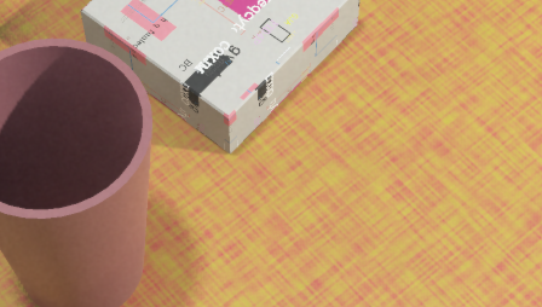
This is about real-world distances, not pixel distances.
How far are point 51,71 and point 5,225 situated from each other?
0.192 feet

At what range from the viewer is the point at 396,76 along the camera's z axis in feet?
1.900

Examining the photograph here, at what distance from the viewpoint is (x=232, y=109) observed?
0.538m

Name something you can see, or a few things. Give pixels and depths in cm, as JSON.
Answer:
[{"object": "cup", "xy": [55, 156], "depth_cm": 51.3}, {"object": "box", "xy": [223, 18], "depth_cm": 55.9}]

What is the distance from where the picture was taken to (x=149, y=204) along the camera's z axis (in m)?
0.550

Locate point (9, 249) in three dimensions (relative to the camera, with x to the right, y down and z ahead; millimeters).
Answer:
(-86, 32, 471)

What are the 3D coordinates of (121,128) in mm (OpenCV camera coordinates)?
(-51, -8, 487)

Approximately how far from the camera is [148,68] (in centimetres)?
55.5

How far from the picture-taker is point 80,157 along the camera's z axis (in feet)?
1.690

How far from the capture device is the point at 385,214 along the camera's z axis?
54.8 cm

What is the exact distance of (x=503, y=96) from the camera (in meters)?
0.575

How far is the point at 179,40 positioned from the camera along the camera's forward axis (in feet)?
1.815
